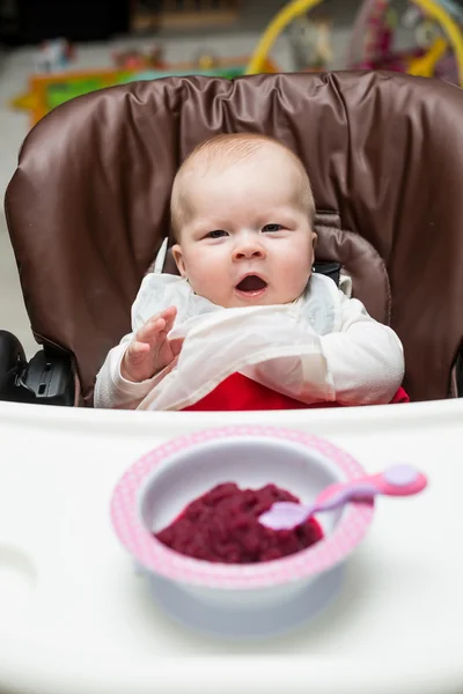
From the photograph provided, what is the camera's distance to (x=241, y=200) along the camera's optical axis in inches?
40.5

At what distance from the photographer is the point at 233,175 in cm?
104

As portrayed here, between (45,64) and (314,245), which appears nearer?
(314,245)

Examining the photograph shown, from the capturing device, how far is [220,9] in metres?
4.95

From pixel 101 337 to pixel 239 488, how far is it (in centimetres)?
57

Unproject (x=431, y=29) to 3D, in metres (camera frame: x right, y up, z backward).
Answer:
(0.68, 1.08, -2.72)

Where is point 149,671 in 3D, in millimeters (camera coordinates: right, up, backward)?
(-50, -198, -490)

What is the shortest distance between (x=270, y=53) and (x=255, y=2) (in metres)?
1.34

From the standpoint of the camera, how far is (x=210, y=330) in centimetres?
92

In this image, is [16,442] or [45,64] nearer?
[16,442]

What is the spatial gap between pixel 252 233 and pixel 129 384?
0.25m

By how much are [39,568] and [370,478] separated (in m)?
0.25

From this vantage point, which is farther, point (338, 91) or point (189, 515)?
point (338, 91)

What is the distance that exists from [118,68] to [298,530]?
3309 mm

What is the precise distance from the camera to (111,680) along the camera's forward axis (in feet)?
1.61

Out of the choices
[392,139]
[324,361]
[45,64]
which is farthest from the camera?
[45,64]

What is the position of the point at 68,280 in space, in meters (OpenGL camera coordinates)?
(-0.22, 0.09, -1.08)

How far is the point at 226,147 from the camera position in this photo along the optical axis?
1073 millimetres

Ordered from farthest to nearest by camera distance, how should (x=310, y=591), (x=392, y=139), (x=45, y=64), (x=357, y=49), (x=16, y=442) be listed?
1. (x=45, y=64)
2. (x=357, y=49)
3. (x=392, y=139)
4. (x=16, y=442)
5. (x=310, y=591)

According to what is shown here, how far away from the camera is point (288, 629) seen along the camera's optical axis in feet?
1.70

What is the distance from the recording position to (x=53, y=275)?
1.07m

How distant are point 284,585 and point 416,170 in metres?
0.76

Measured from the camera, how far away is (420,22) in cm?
291
